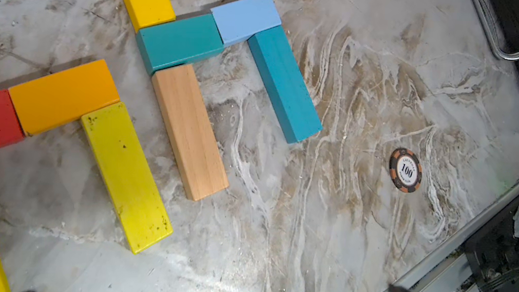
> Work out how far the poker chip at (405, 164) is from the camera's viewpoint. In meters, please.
0.337 m
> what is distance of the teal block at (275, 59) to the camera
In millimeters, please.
285 mm
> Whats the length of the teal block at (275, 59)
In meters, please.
0.090 m
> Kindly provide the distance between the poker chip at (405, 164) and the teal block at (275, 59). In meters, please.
0.170 m
